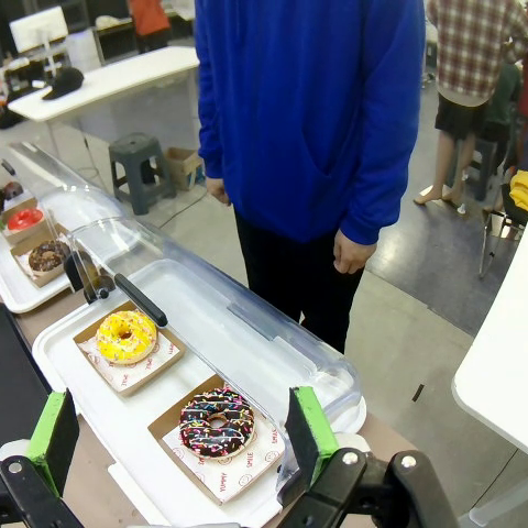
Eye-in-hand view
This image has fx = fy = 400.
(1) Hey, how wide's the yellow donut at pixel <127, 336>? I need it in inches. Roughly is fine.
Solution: 4 inches or so.
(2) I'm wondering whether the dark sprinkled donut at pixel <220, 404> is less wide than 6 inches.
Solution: yes
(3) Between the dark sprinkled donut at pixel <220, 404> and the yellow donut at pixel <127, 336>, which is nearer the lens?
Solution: That would be the dark sprinkled donut.
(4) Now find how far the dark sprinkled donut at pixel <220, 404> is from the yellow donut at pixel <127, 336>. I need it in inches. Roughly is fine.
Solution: It comes to 8 inches.
